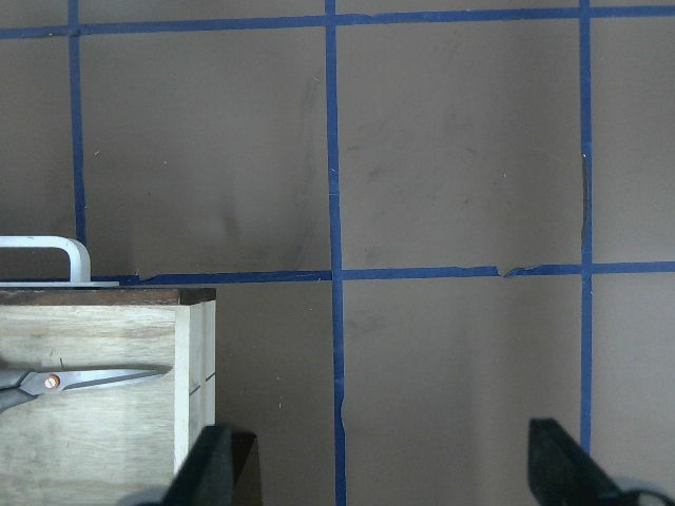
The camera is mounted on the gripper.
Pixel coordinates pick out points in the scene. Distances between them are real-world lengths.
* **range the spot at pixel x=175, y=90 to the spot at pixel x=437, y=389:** 37.9 centimetres
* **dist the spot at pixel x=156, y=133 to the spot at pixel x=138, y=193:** 5.9 centimetres
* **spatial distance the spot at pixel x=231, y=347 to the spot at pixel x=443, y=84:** 32.1 centimetres
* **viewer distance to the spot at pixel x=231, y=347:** 47.5 centimetres
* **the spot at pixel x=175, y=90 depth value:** 46.2 centimetres
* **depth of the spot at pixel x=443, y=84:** 46.0 centimetres
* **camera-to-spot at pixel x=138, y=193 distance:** 46.7 centimetres
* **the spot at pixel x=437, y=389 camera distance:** 47.4 centimetres
